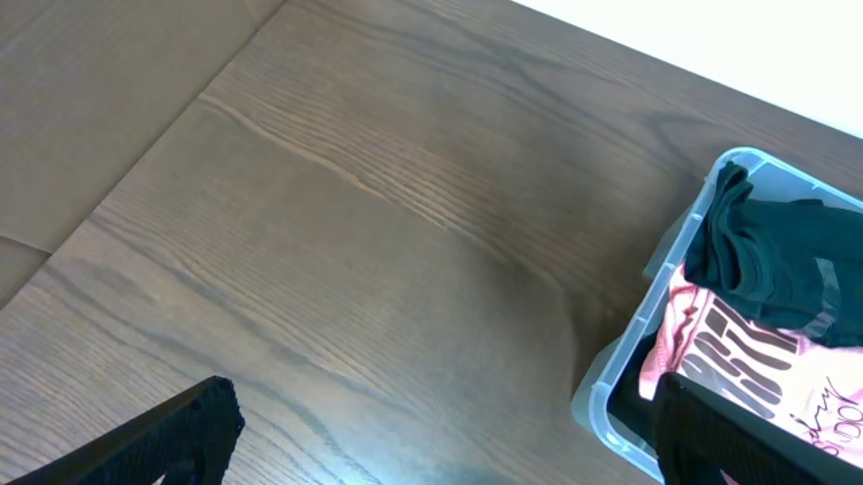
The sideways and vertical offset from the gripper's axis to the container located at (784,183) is 29.1 cm to the right and 4.2 cm down.
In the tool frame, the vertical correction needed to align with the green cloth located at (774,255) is 7.5 cm down.
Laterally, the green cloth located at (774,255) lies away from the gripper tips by 24.8 cm to the right.
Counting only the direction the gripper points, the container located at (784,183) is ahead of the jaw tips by 27.7 cm.
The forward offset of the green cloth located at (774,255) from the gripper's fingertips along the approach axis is 21.0 cm.
